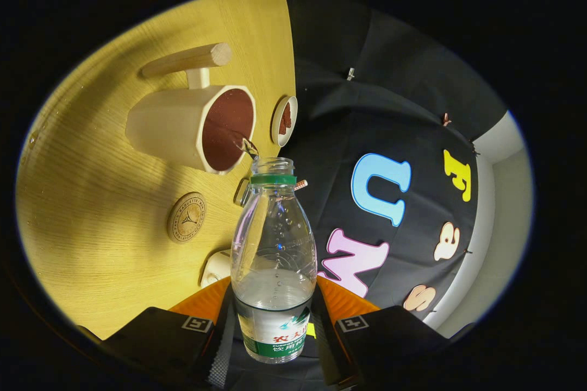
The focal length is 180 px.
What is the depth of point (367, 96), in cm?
71.9
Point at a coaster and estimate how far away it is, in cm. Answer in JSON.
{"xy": [186, 217], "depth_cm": 24.8}
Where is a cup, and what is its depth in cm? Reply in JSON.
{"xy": [189, 128], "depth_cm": 9.3}
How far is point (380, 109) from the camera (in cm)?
72.5
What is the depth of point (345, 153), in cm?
70.3
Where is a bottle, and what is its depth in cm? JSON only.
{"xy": [273, 260], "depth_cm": 9.8}
